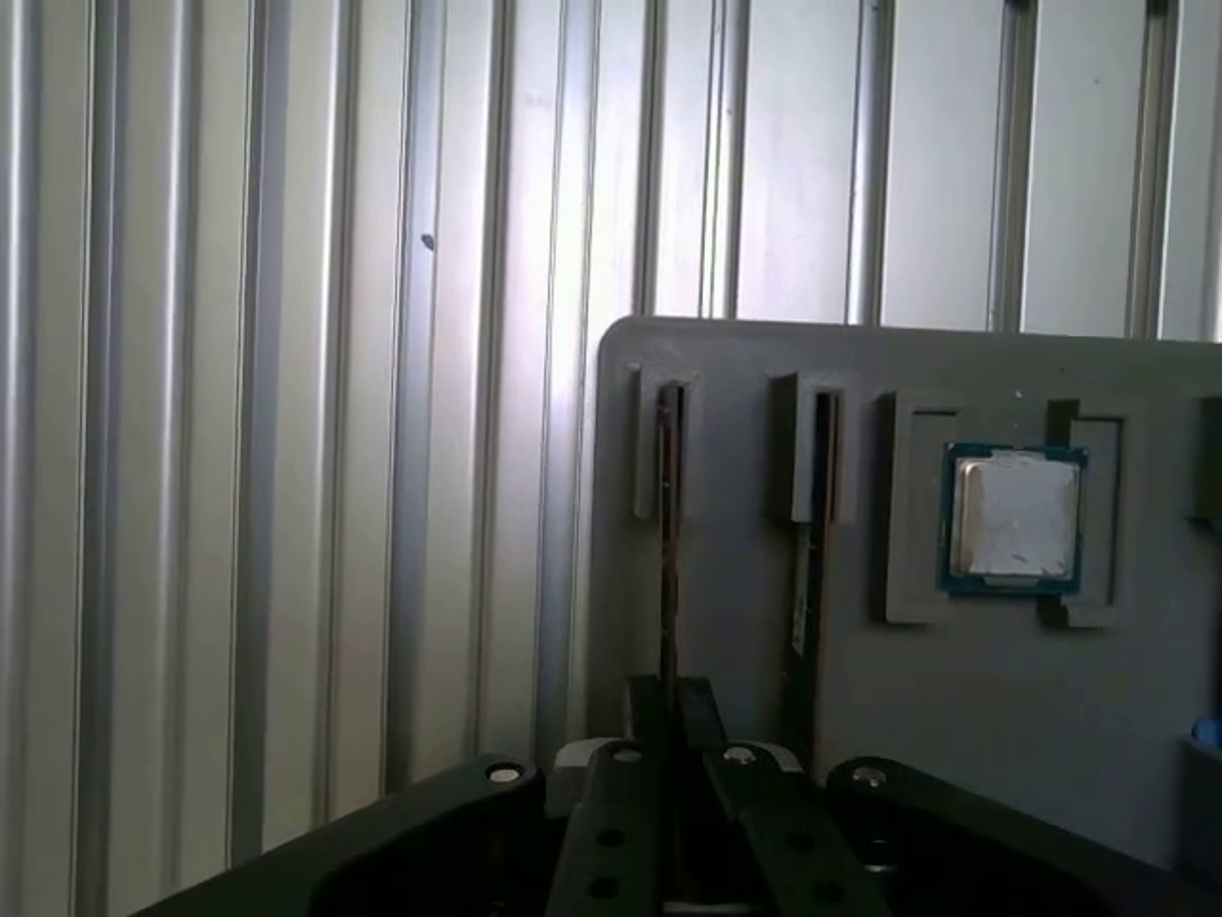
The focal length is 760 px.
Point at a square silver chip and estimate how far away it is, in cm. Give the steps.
Position in the image: (1016, 497)
Edges: (1012, 579), (1018, 451)
Apparent span = sqrt((1018 - 1012)^2 + (579 - 451)^2) = 128 px
Actual span: about 3.2 cm
Depth = focal length * actual span / apparent span = 760 * 3.2 / 128 = 19.0 cm
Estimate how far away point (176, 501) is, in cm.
19.5
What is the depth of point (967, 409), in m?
0.19
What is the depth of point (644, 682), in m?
0.16
